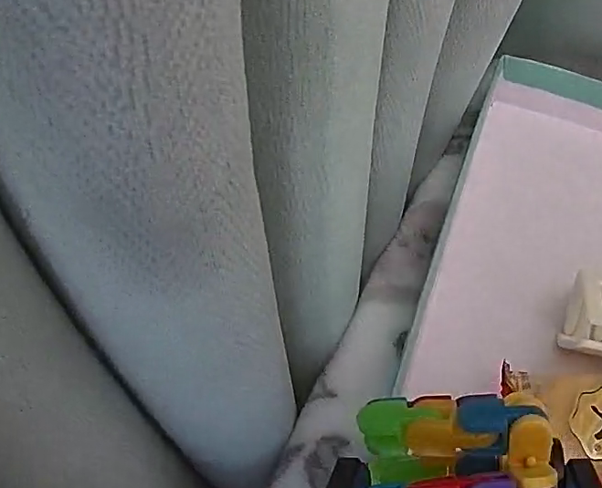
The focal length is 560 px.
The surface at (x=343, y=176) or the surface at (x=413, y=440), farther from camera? The surface at (x=343, y=176)
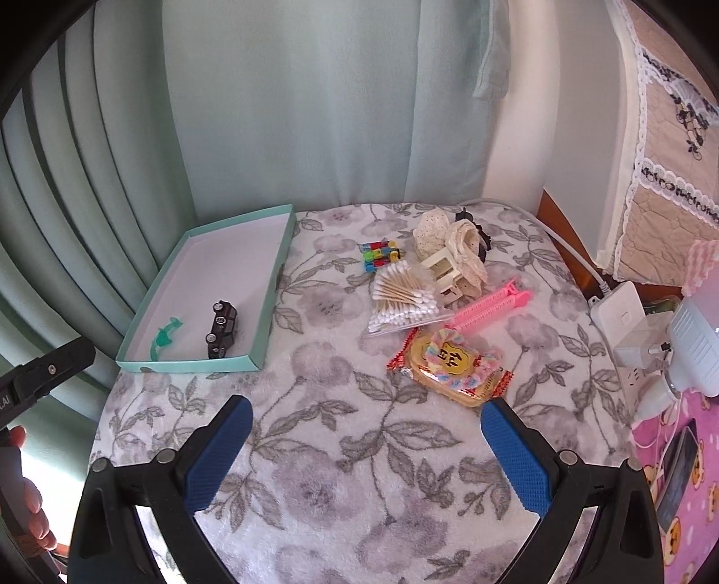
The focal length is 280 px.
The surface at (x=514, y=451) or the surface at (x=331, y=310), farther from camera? The surface at (x=331, y=310)
